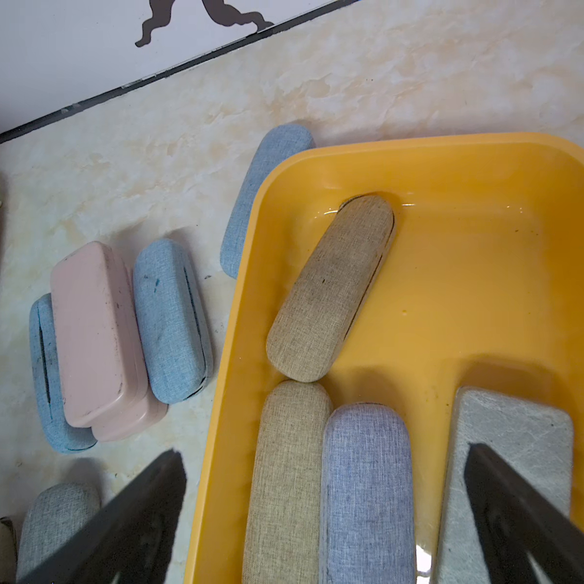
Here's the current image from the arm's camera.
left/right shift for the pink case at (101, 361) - 8 inches to the left.
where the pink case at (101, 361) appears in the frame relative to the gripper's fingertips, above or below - Above.
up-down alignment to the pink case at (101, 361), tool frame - 4 inches down.
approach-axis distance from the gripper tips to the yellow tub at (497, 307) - 7 inches.
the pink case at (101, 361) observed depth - 12 inches.
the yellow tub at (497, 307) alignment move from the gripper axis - 5 inches to the right; 2 inches down.
